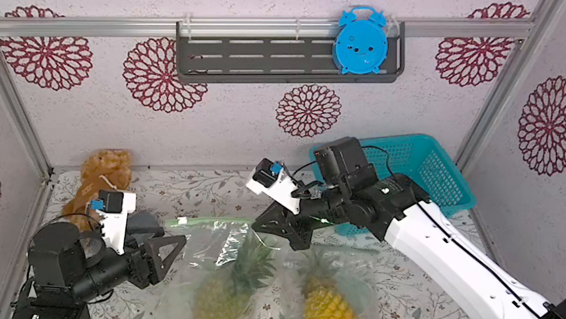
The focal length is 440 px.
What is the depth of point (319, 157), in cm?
63.4
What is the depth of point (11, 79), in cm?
104.6
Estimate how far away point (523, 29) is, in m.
0.95
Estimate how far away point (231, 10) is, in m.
0.94
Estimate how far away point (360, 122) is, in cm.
118.2
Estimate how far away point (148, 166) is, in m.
1.28
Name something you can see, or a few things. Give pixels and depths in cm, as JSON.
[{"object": "blue alarm clock", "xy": [360, 43], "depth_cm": 90.2}]
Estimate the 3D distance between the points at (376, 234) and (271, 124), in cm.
66.0
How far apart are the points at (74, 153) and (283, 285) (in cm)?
69.0
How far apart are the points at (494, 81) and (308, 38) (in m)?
0.50
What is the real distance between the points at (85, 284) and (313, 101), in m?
0.77
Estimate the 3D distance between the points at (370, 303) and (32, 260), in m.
0.71
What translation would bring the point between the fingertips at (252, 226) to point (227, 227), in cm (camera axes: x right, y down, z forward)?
-4.4, 0.1, -1.5
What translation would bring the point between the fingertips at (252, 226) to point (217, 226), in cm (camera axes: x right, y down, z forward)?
-5.9, 0.0, -2.3
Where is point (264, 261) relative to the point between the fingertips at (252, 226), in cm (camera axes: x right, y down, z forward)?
2.3, 6.6, 4.4
